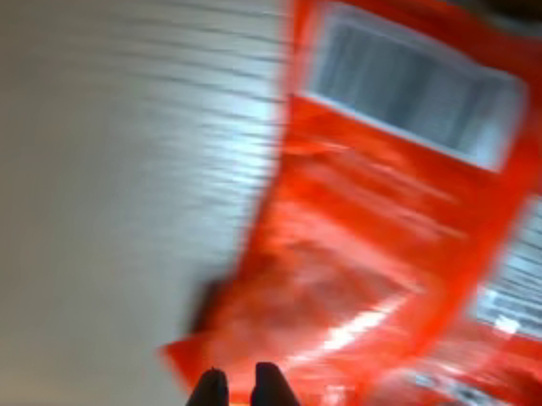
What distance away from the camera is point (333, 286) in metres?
0.153

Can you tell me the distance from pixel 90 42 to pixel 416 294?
11.3 centimetres

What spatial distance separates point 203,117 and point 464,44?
0.076m

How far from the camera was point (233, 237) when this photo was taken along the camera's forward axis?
0.640 feet

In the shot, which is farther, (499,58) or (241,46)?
(241,46)

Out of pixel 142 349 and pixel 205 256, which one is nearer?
pixel 205 256

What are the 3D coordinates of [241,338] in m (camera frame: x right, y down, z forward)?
(-0.008, 0.037, 0.172)

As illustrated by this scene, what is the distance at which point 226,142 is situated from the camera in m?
0.179

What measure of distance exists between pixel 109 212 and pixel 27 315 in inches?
2.91

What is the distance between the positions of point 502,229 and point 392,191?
0.024 meters

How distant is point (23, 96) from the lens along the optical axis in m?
0.192

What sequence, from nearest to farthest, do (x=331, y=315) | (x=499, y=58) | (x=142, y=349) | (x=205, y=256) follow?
1. (x=499, y=58)
2. (x=331, y=315)
3. (x=205, y=256)
4. (x=142, y=349)

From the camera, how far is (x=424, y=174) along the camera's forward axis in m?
0.137

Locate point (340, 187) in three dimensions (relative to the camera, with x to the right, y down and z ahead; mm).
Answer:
(16, -4, 143)

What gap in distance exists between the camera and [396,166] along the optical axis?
138mm

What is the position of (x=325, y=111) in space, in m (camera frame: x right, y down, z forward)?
(0.012, -0.020, 0.139)

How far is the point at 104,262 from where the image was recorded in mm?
217

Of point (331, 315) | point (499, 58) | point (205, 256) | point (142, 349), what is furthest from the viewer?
point (142, 349)

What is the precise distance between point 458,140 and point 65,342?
0.181 metres

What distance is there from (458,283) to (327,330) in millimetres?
35

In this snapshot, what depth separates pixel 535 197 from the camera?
13.2 centimetres

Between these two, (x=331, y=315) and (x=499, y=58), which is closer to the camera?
(x=499, y=58)

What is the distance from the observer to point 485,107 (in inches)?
5.11
